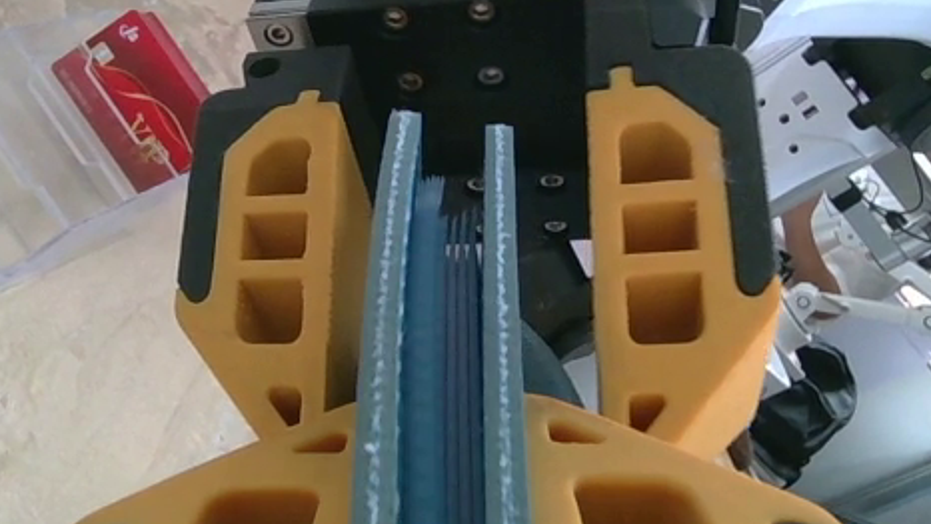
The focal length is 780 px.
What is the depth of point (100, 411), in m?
0.352
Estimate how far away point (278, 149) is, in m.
0.130
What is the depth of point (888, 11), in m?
0.330
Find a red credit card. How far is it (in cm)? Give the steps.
Location: (130, 79)
Edge pixels: (97, 132), (190, 67)
Size in pixels = √((190 - 97)² + (132 - 67)²) = 113 px
Actual size ≈ 5.9 cm
Distance = focal length × actual size / size in pixels = 780 × 5.9 / 113 = 40.7 cm
